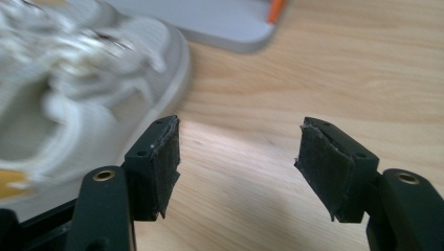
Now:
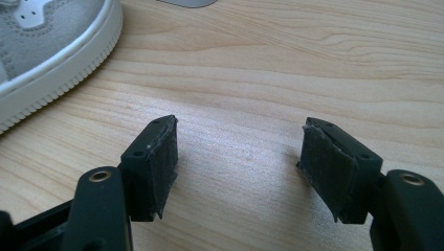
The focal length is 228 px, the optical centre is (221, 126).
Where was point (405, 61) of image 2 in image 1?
out of view
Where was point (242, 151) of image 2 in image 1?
[292, 184]
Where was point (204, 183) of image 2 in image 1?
[262, 210]
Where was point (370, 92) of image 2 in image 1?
[408, 135]
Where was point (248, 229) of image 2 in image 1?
out of view
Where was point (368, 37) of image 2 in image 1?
[407, 80]
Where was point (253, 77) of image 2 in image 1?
[300, 119]
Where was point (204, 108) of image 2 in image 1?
[259, 145]
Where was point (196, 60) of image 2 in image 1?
[251, 102]
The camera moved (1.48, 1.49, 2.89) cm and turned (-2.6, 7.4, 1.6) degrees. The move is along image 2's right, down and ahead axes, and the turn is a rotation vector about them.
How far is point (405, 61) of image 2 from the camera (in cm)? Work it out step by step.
Match in image 1: out of view, so can't triangulate
Depth by eye ~ 13.9 cm
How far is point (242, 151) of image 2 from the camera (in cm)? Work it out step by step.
Match in image 1: (292, 184)
Lens distortion: small
Without the rotation = (292, 184) rotated by (2.6, -7.4, -1.6) degrees = (262, 170)
Disparity in x = 262 - 242 = 20 px
Pixels from centre = 262 - 221 = 41 px
Depth = (focal length * move right - pixels from centre * move ahead) / disparity = (228 * 1.48 - 41 * 2.89) / 20 = (337.44 - 118.49) / 20 = 218.95 / 20 = 10.9 cm
